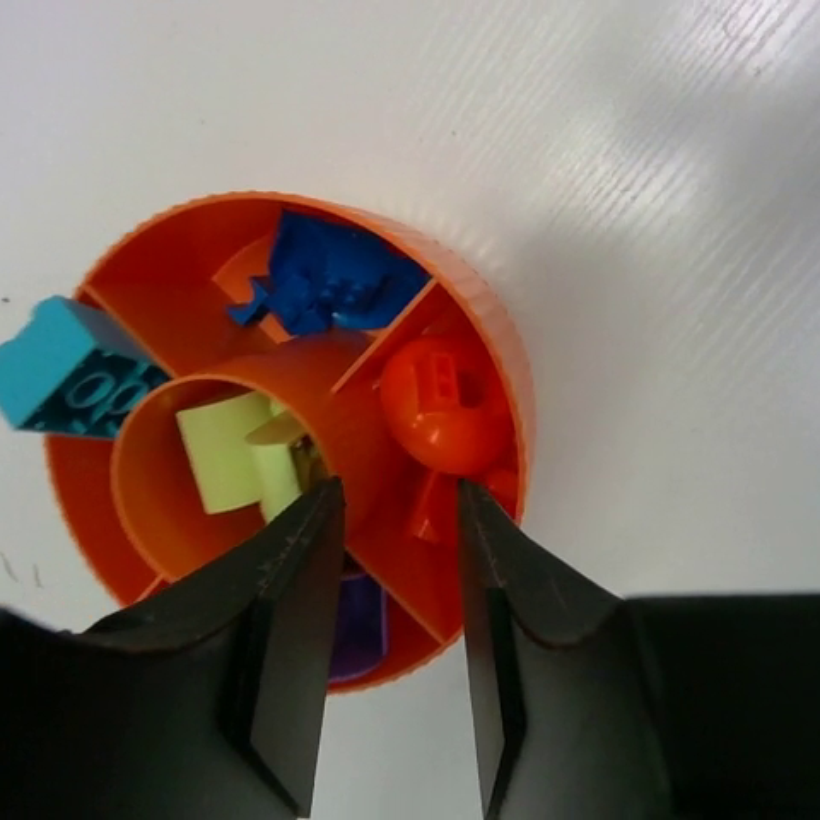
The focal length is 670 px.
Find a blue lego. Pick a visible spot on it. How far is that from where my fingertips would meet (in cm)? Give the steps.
Where the fingertips would meet: at (396, 494), depth ≈ 14.9 cm
Blue lego: at (72, 374), depth ≈ 17.2 cm
Ahead = object depth - fingertip depth = 17.2 - 14.9 = 2.3 cm
Right of the fingertips ≈ -8.5 cm
Down from the fingertips ≈ -2.8 cm
Total distance = sqrt(ahead^2 + right^2 + down^2) = sqrt(2.3^2 + (-8.5)^2 + (-2.8)^2) = 9.2 cm
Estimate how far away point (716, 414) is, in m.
0.250
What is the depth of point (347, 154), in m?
0.258
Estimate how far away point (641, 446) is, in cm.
25.9
